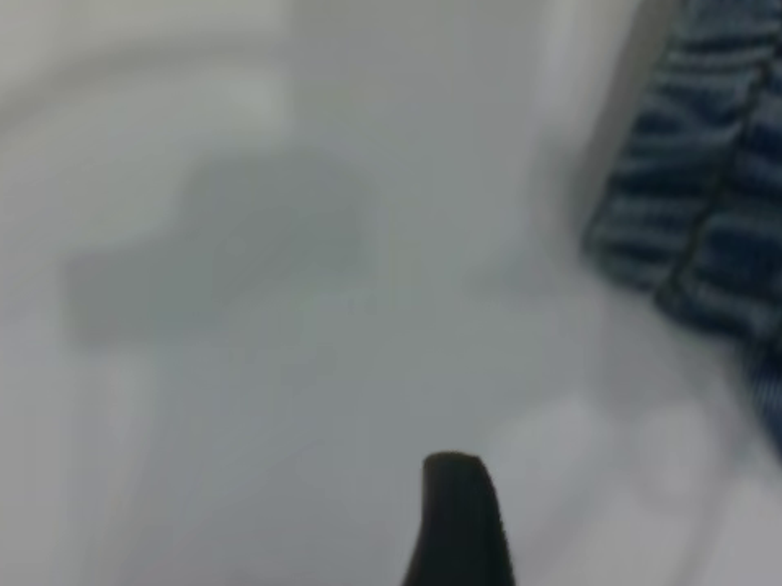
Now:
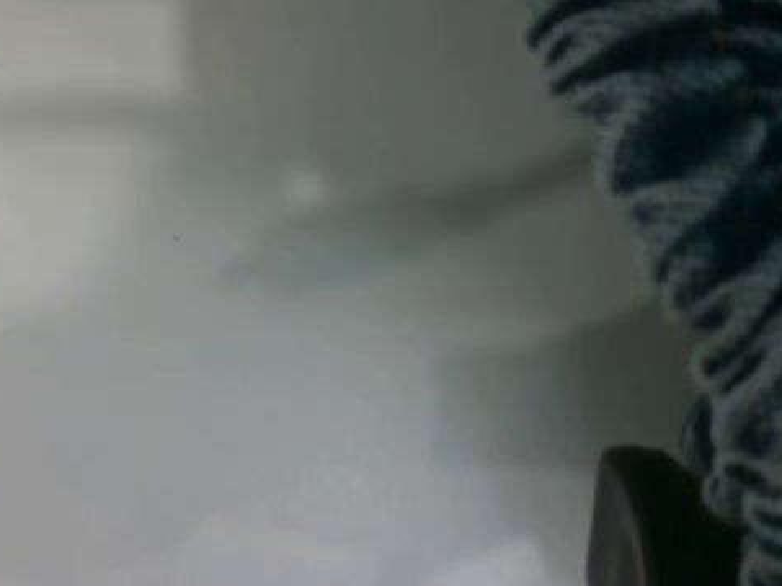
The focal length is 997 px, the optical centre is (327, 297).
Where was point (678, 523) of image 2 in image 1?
on the gripper
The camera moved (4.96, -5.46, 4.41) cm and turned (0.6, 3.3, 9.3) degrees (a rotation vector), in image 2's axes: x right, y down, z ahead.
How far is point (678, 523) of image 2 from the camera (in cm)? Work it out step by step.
Match in image 1: it moves with the camera, so can't triangulate
Depth by eye ≈ 10.7 cm
